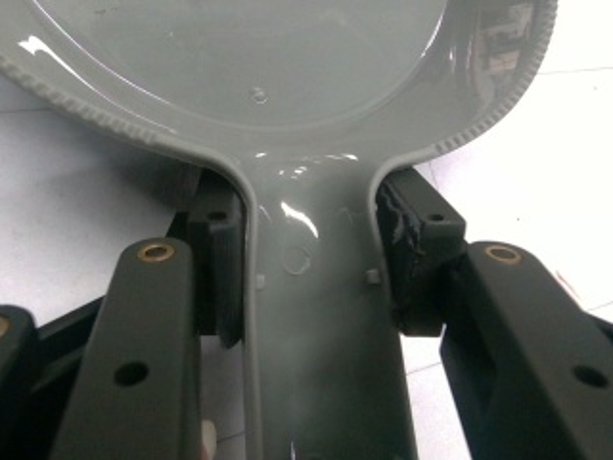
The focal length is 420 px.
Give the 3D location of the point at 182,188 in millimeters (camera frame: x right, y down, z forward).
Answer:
(-33, -11, 110)

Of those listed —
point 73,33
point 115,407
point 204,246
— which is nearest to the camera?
point 115,407

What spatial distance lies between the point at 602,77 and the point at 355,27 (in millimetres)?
123

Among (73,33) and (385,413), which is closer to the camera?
(385,413)

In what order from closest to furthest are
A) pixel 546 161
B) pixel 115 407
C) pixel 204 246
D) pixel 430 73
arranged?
pixel 115 407 < pixel 204 246 < pixel 430 73 < pixel 546 161

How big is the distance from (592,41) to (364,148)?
0.494 feet

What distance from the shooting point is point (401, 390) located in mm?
82

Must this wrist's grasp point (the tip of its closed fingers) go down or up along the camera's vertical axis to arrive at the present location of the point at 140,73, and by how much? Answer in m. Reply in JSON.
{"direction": "up", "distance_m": 0.036}

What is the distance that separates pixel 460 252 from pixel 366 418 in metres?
0.04

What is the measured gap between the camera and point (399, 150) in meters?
0.10

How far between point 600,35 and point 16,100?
0.752ft

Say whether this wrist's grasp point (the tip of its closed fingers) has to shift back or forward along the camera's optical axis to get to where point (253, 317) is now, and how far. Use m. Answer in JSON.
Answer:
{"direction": "back", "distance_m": 0.024}

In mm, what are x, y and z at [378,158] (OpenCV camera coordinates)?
(17, -17, 101)

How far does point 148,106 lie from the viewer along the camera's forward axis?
10.1 cm

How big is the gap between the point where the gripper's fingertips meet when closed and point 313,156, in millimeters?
15

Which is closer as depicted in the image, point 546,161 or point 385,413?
point 385,413

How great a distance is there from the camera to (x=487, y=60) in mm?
124

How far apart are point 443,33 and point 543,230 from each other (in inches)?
3.02

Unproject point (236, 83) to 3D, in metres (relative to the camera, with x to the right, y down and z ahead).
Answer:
(-0.020, -0.041, 0.114)

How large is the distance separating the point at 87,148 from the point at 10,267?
3.5 centimetres

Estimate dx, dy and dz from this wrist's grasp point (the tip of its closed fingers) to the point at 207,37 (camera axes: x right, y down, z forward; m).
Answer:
(-0.025, -0.049, 0.005)

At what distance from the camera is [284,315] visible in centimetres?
8.5

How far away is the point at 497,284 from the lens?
72 millimetres

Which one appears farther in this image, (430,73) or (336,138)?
(430,73)

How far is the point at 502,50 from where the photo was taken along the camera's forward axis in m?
0.12

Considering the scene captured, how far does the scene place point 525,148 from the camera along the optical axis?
0.525 ft

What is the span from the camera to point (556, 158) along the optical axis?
16.4cm
